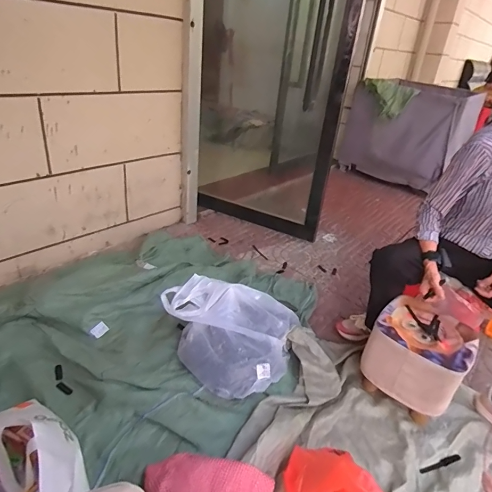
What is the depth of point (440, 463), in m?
0.95
